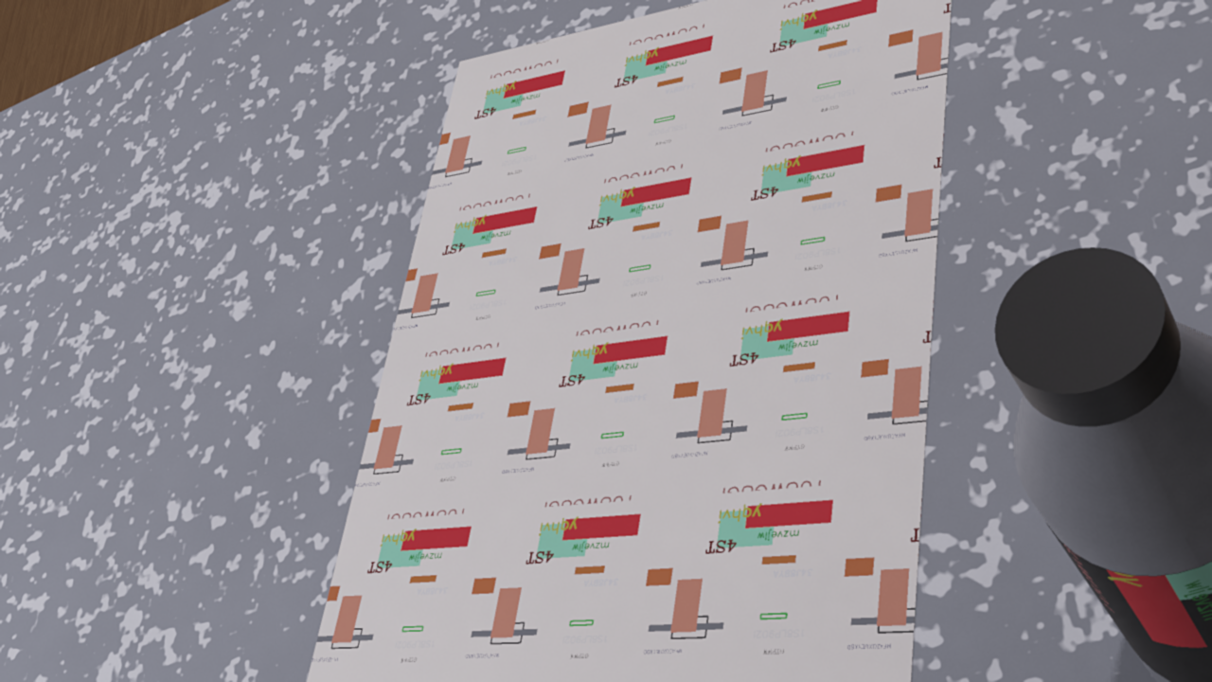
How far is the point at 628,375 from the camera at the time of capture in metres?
0.523

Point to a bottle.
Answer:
(1118, 445)

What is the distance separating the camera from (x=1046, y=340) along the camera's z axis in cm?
28.2

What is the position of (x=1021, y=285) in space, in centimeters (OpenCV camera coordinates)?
(7.6, -1.0, 29.0)

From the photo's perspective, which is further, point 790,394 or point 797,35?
point 797,35

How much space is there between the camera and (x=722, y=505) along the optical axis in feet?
1.573

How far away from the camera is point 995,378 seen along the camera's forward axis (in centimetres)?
45.5

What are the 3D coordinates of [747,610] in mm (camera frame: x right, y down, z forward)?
(41, 78, 457)

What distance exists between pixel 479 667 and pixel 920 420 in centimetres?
15.7

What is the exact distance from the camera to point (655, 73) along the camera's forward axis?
0.589m

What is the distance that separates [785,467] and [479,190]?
0.191 meters

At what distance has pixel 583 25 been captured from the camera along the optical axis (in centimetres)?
62.4

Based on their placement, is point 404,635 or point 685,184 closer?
point 404,635

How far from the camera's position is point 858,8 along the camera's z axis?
1.820 ft

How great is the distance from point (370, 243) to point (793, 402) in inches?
8.31

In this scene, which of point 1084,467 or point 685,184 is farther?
point 685,184

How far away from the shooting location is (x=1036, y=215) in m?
0.476

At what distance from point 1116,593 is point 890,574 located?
11.4cm
